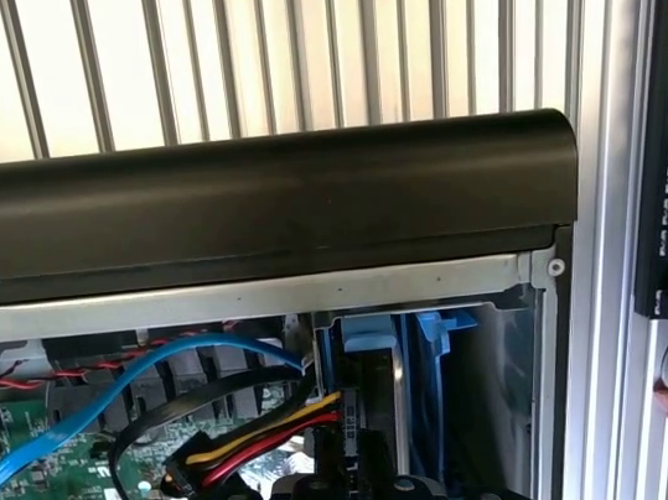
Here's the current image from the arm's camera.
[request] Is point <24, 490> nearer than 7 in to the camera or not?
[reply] no
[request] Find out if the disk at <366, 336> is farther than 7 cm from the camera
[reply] yes
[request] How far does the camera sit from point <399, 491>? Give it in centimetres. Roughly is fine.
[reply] 10 cm
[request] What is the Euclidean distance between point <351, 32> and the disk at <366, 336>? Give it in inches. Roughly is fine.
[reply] 8 in
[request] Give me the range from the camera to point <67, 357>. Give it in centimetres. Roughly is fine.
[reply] 20 cm
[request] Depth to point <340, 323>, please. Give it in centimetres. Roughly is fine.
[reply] 16 cm
